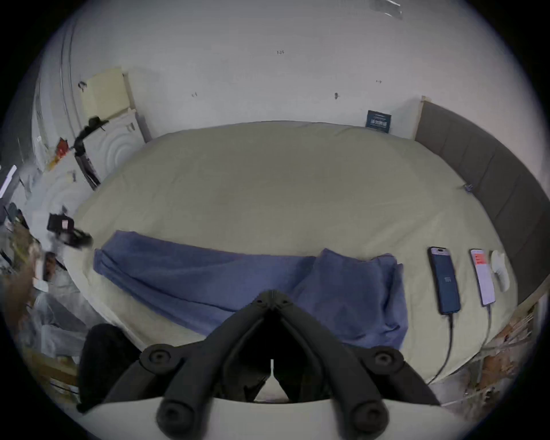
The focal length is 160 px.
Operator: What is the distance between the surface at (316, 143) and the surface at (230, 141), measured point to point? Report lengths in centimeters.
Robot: 38.3
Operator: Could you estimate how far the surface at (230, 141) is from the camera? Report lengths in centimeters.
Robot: 67.8
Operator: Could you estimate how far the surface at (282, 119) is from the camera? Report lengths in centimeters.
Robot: 96.4
